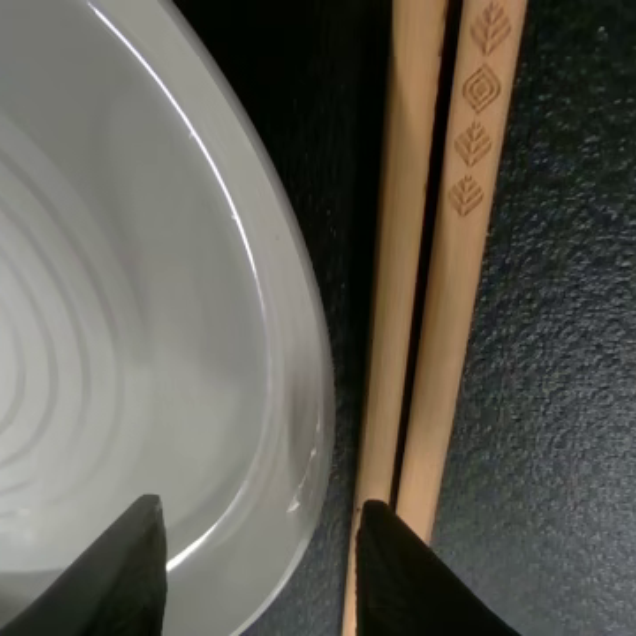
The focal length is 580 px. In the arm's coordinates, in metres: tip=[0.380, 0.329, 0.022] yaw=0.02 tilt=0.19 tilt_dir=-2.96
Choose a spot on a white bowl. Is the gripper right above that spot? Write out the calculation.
White bowl: pixel (11, 336)
Going straight down, the gripper lands at: (265, 468)
Offset right in the picture ≈ -0.050 m
Offset up in the picture ≈ 0.021 m
Picture right, in the arm's axes = (cos(yaw), sin(yaw)) = (cos(0.02), sin(0.02)) = (1.000, 0.020)
Picture up, in the arm's axes = (-sin(yaw), cos(yaw)) = (-0.020, 1.000)
Move = offset right · picture right + offset up · picture up = -0.050 · (1.000, 0.020) + 0.021 · (-0.020, 1.000) = (-0.050, 0.020) m
New position = tip + move = (0.380, 0.329) + (-0.050, 0.020) = (0.330, 0.349) m
Length of the move = √((-0.050)² + 0.020²) = 0.054 m
Lined up (within 0.02 m)? 0.054 ≥ 0.02, so no
